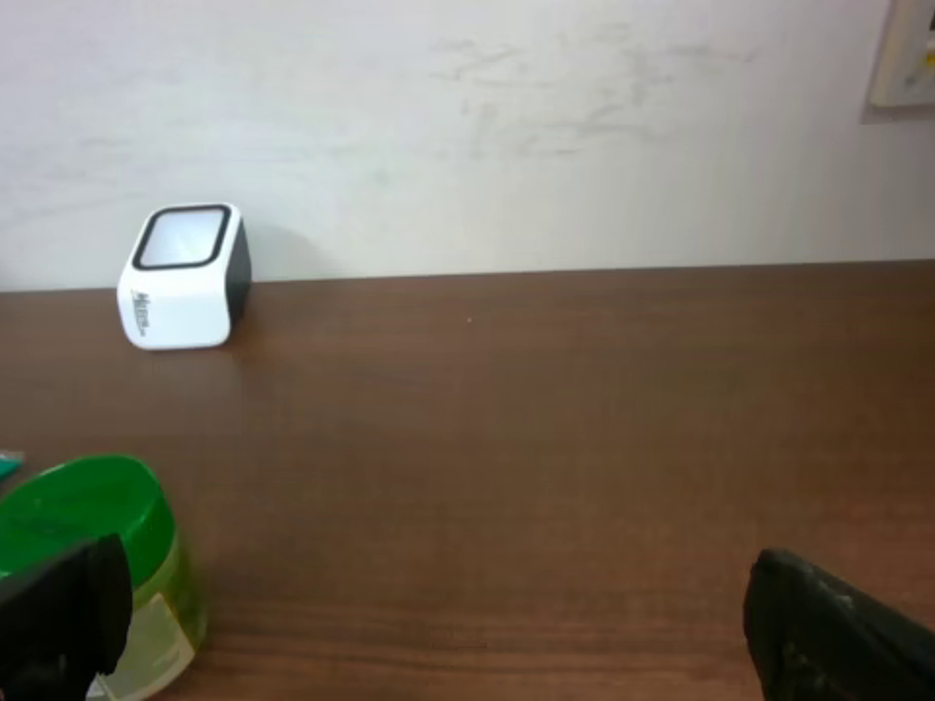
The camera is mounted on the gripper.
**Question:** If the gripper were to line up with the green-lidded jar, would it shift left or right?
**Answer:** left

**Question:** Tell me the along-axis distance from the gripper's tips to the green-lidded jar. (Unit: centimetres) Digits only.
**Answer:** 12.5

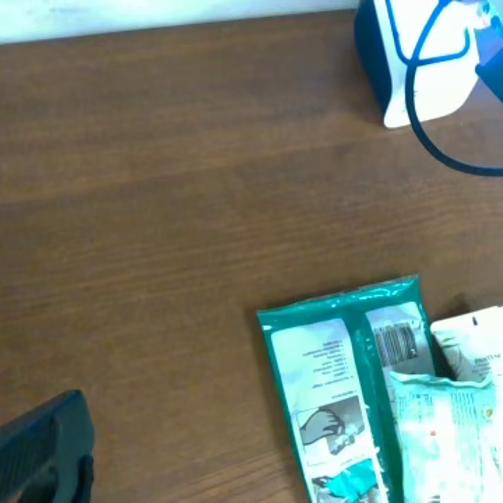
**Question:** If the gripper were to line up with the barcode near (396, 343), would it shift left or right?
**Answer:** right

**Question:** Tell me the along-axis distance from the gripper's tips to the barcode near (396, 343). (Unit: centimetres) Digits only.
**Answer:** 23.3

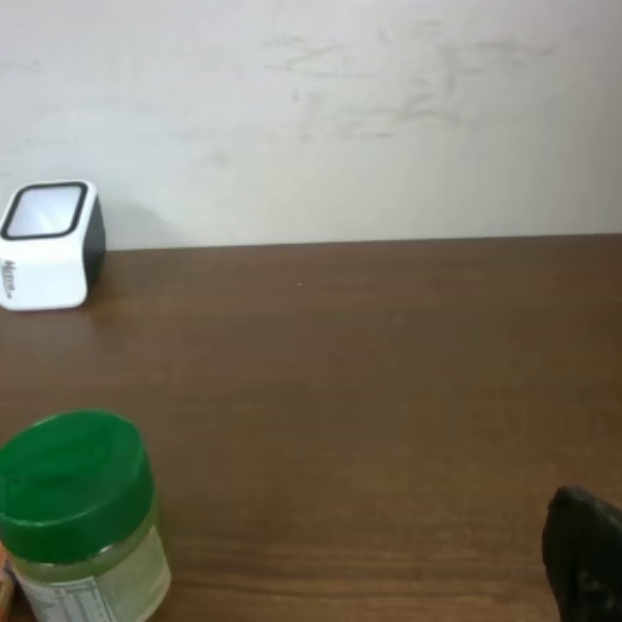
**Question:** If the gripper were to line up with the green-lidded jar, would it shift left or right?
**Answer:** left

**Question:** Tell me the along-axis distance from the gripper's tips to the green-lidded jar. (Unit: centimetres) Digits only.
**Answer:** 10.1

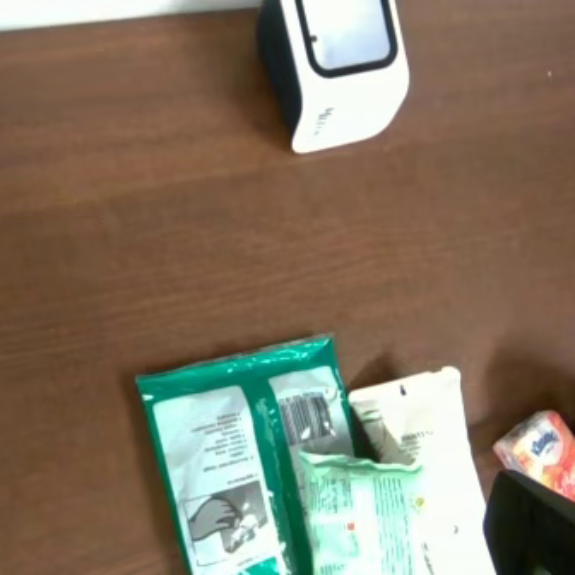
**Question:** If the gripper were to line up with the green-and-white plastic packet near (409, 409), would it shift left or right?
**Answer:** right

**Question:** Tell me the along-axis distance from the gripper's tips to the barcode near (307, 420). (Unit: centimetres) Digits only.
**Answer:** 23.3

